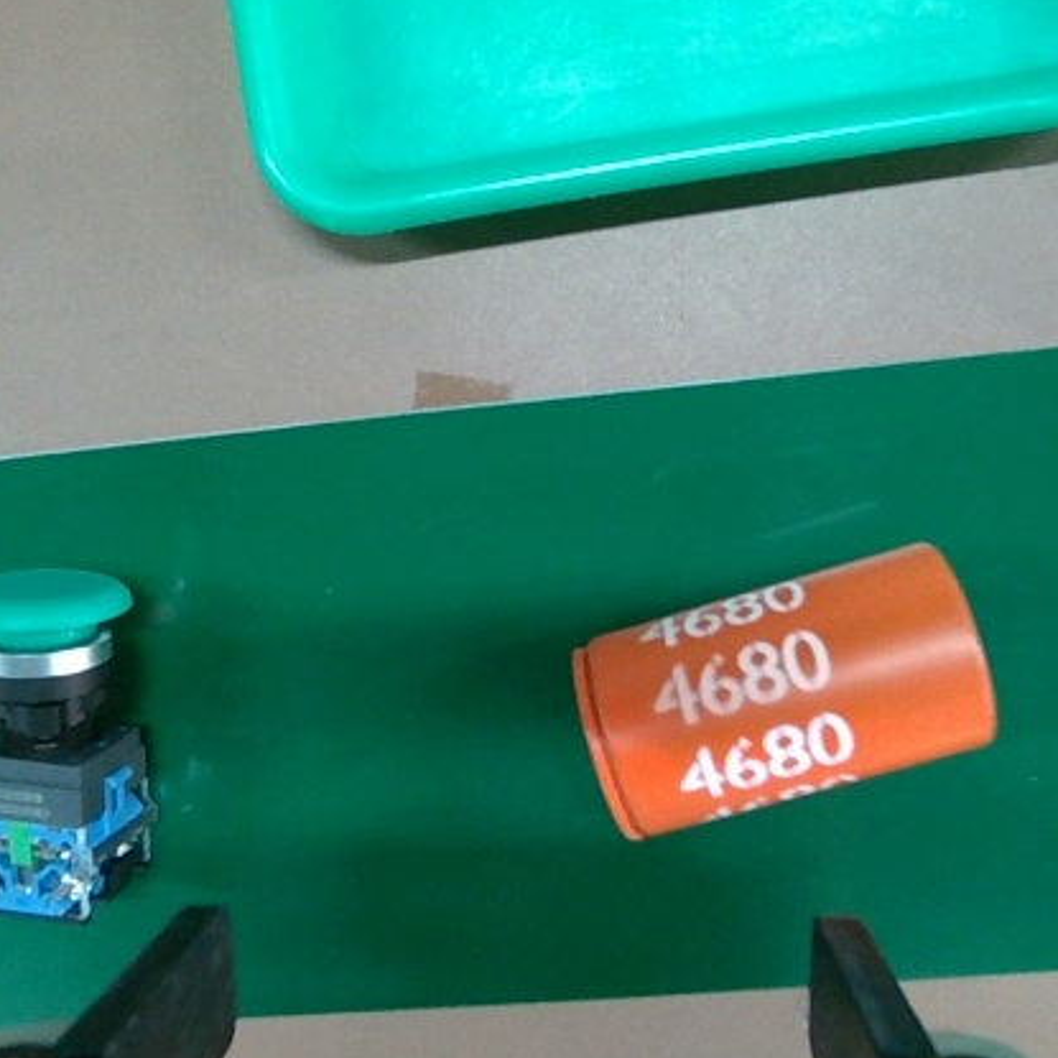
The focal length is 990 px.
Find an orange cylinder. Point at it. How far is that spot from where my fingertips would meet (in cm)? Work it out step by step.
Where the fingertips would meet: pixel (530, 939), depth: about 16.4 cm
Orange cylinder: pixel (811, 684), depth: about 18.9 cm
Ahead = object depth - fingertip depth = 18.9 - 16.4 = 2.5 cm
Right of the fingertips: about 5.2 cm
Down from the fingertips: about -4.0 cm
Distance = sqrt(ahead^2 + right^2 + down^2) = sqrt(2.5^2 + 5.2^2 + (-4.0)^2) = 7.0 cm
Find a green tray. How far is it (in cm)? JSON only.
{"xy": [416, 93], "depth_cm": 28.7}
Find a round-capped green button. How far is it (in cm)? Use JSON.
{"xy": [36, 608], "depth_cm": 22.0}
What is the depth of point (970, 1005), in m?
0.316
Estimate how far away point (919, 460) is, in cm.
22.3
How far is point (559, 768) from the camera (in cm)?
23.8
